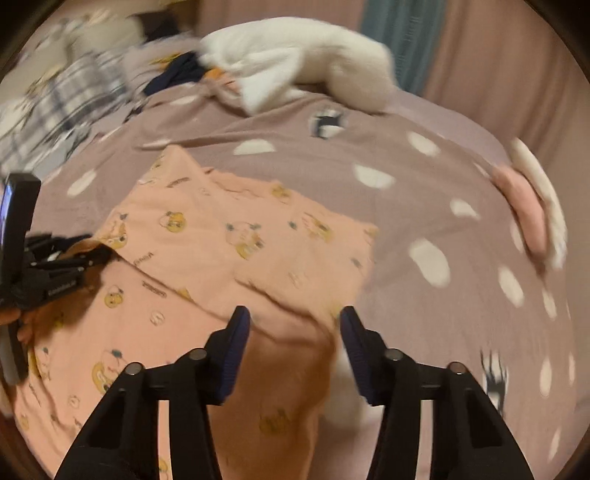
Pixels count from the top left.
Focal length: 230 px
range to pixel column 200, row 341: 6.3 inches
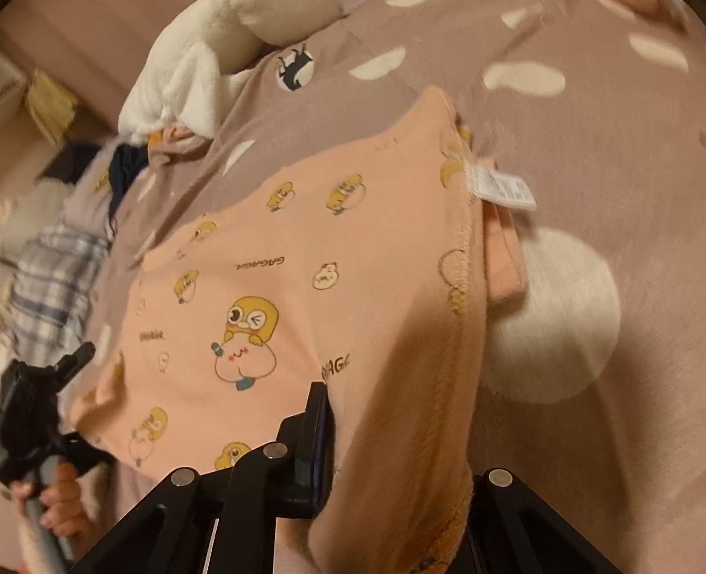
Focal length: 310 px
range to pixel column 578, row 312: 3.2 inches
